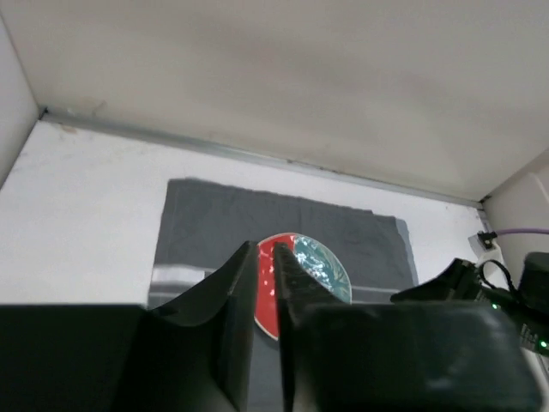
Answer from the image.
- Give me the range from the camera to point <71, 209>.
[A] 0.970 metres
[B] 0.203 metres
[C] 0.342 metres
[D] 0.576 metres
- D
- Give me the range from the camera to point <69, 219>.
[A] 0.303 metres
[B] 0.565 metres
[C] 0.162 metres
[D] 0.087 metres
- B
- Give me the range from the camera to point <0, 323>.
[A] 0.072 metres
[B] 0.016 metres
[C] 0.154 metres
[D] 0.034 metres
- D
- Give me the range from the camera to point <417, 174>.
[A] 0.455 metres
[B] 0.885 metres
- B
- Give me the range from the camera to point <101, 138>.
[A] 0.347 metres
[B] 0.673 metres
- B
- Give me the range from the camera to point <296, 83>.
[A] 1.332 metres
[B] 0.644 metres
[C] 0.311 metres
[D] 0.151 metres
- B
